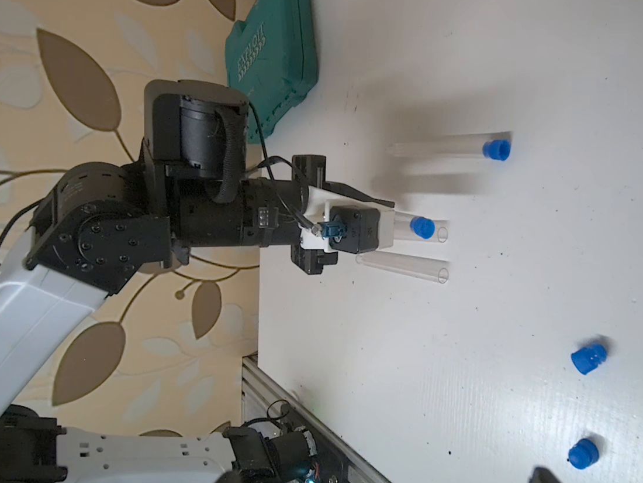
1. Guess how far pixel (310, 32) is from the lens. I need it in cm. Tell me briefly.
The camera is separated from pixel (310, 32) by 59.3 cm.
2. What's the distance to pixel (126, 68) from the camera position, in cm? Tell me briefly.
The camera is separated from pixel (126, 68) by 74.3 cm.
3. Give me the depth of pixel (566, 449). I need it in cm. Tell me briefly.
In this image, the depth of pixel (566, 449) is roughly 26.9 cm.
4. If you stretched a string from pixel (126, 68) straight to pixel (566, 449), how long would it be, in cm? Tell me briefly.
Pixel (566, 449) lies at a distance from pixel (126, 68) of about 81.4 cm.
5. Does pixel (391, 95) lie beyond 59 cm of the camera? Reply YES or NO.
NO
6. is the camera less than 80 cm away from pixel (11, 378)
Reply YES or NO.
YES
